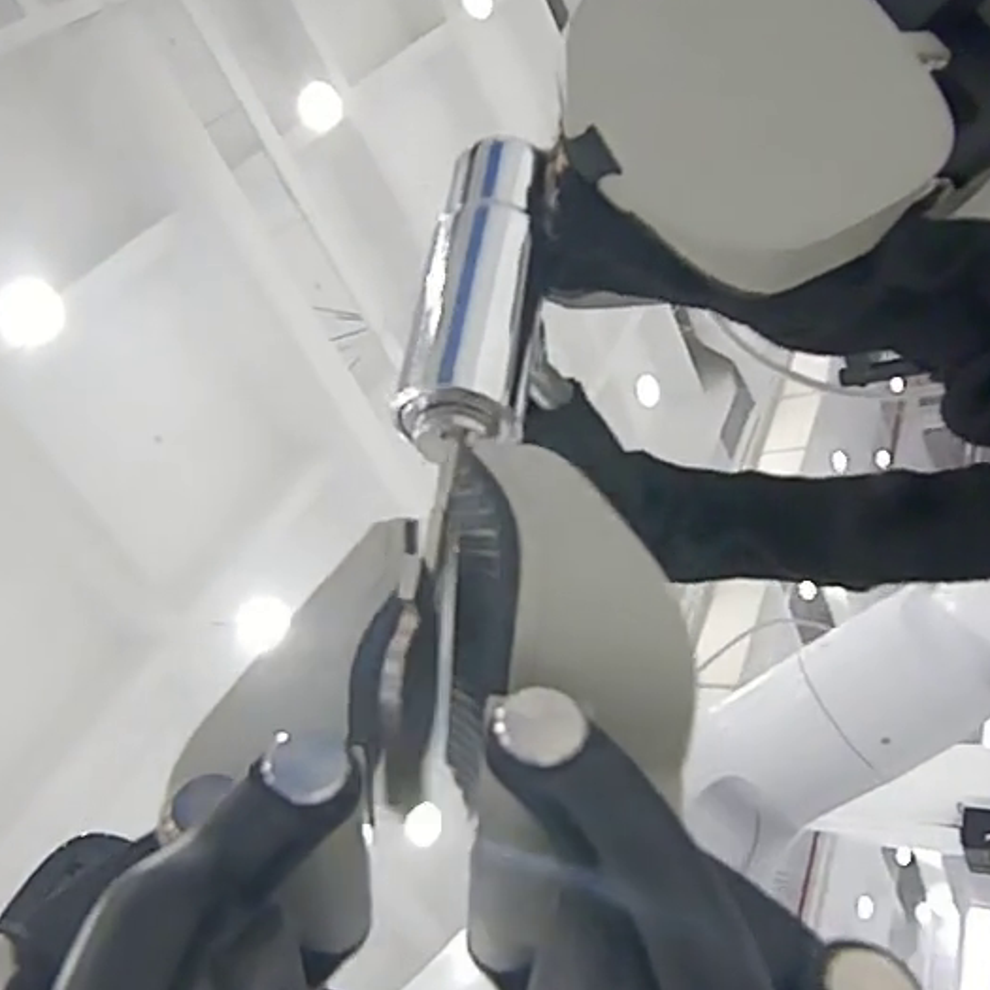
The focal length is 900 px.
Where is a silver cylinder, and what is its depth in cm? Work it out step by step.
Pixel: (466, 347)
Opposite edges: (422, 289), (532, 306)
Apparent span = √((532 - 422)² + (306 - 289)²) = 111 px
Actual span ≈ 1.6 cm
Depth = focal length × actual span / apparent span = 900 × 1.6 / 111 = 13.0 cm
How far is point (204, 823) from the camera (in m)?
0.082
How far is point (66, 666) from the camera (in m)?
3.174
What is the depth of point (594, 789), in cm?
8.2
